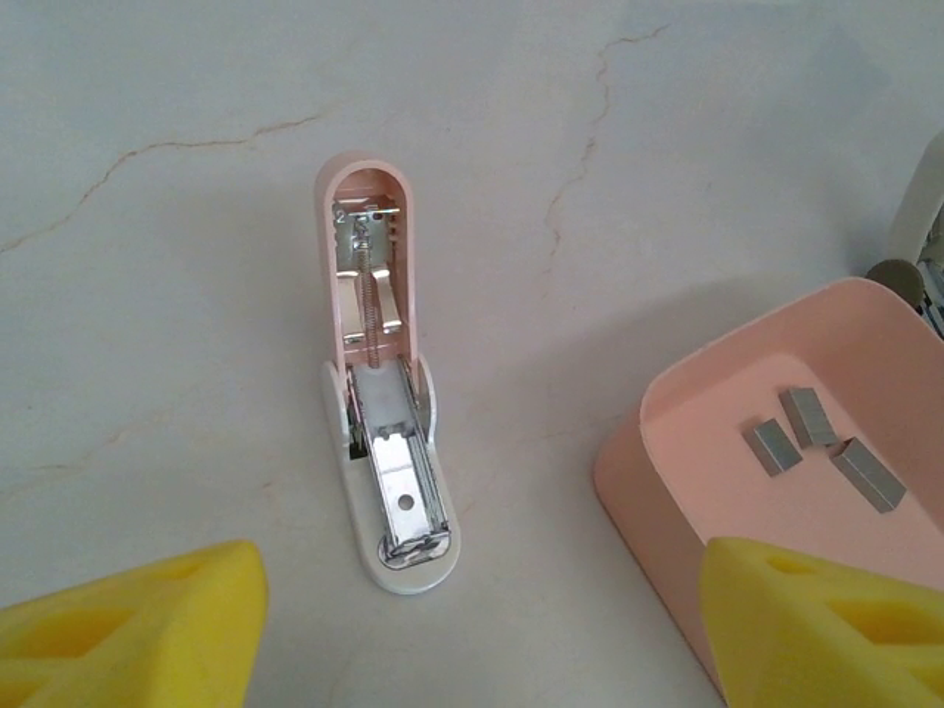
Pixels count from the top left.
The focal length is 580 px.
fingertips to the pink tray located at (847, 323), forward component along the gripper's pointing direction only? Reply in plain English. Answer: Still 12.8 cm.
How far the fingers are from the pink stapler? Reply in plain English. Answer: The fingertips are 7.6 cm from the pink stapler.
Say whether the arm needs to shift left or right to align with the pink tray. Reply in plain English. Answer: From what I can see, right.
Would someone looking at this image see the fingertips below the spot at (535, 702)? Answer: No.
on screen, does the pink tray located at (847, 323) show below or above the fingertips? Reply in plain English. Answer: The pink tray located at (847, 323) appears above the fingertips in the picture.
